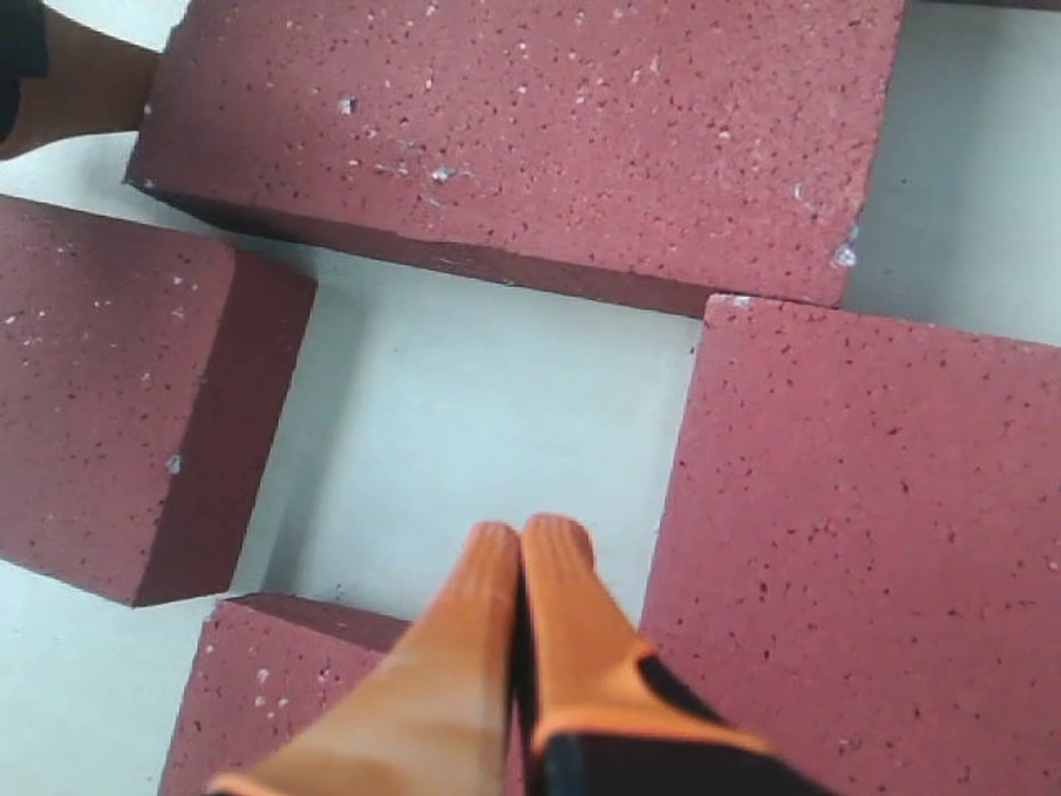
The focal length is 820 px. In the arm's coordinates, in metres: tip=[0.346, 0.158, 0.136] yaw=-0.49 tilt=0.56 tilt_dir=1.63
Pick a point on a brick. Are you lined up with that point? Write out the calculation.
Brick: at (150, 340)
Where the gripper would land: (666, 516)
Error right in the image ≈ -0.164 m
Error up in the image ≈ 0.055 m
Image right, in the arm's axes = (cos(yaw), sin(yaw)) = (cos(-0.49), sin(-0.49)) = (0.882, -0.471)
Image up, in the arm's axes = (-sin(yaw), cos(yaw)) = (0.471, 0.882)
Move = error right * image right + error up * image up = -0.164 * (0.882, -0.471) + 0.055 * (0.471, 0.882) = (-0.119, 0.126) m
New position = tip + move = (0.346, 0.158) + (-0.119, 0.126) = (0.227, 0.284) m
Length of the move = sqrt((-0.119)^2 + 0.126^2) = 0.173 m
Lined up (within 0.02 m)? 0.173 >= 0.02, so no
